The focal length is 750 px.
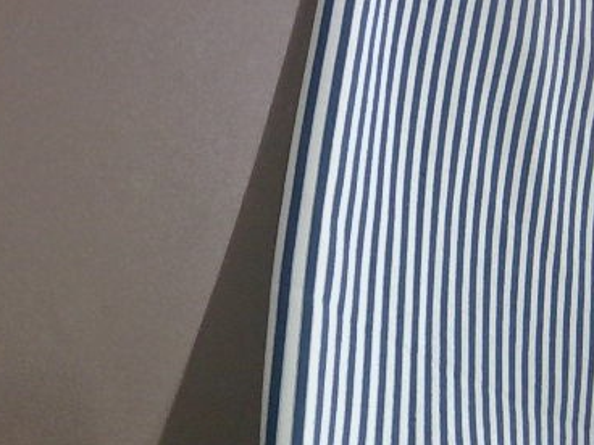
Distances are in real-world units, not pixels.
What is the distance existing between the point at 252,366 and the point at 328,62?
0.319 ft

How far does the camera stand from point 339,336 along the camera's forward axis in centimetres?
22.8

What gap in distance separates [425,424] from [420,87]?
11.1 centimetres

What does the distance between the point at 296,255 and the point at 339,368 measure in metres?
0.038

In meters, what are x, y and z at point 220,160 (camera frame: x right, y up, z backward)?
(-0.021, 0.017, -0.202)

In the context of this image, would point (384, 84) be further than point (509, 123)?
No

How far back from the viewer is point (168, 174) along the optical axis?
19.3cm

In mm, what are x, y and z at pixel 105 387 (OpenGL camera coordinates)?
(-45, -39, -172)

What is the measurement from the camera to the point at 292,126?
219mm

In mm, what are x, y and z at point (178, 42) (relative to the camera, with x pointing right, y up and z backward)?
(-32, 48, -203)

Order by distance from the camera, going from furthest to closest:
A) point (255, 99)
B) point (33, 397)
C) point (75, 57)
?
point (255, 99), point (75, 57), point (33, 397)

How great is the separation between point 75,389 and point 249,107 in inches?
3.59

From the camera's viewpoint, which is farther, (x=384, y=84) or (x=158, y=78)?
(x=384, y=84)

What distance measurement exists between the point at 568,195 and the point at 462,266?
5.7cm

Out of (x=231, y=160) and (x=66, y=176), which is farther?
(x=231, y=160)

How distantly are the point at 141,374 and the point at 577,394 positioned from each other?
172mm

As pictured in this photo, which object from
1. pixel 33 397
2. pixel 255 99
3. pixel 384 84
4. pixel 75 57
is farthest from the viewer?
pixel 384 84

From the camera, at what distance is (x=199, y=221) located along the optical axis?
195 millimetres

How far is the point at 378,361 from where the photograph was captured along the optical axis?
23.5 cm

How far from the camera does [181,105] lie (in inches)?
7.86

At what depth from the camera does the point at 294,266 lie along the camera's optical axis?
0.706ft

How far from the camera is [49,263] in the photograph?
6.72 inches

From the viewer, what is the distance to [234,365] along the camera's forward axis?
0.192m
